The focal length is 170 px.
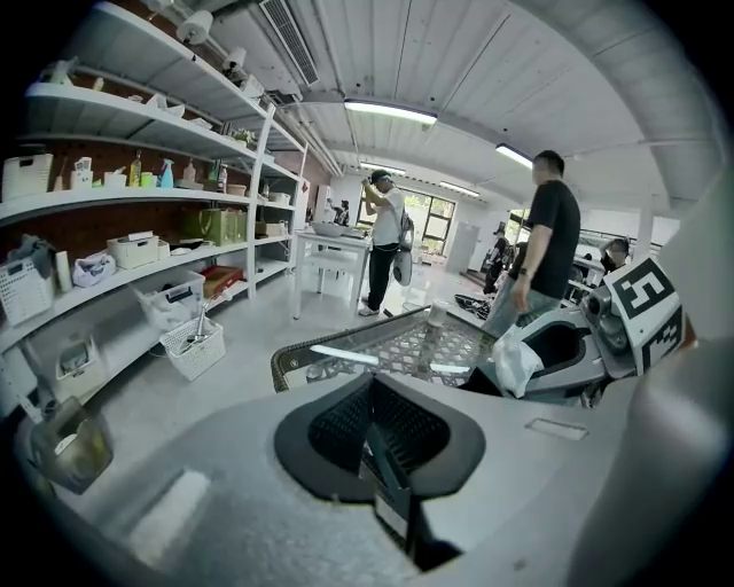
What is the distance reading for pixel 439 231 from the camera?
497.9 centimetres

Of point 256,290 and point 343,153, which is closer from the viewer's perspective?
point 256,290

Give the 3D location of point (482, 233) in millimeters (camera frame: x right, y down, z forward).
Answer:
(3776, -1837, 4998)

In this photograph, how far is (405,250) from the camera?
5.778ft

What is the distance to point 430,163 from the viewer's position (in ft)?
11.527

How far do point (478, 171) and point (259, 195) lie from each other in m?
4.479

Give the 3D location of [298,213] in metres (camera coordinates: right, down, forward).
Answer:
(-1.083, -1.167, 2.468)

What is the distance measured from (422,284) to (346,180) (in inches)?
153.24

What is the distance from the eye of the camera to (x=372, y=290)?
71.49 inches

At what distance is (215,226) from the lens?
1.076 m

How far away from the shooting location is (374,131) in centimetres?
272.5

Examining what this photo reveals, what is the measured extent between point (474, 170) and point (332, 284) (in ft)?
13.574

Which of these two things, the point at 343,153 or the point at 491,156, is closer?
the point at 491,156

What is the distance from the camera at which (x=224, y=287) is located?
1.327 meters

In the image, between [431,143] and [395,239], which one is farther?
[431,143]

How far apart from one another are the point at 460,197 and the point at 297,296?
5.607m

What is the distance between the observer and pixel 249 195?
1319mm
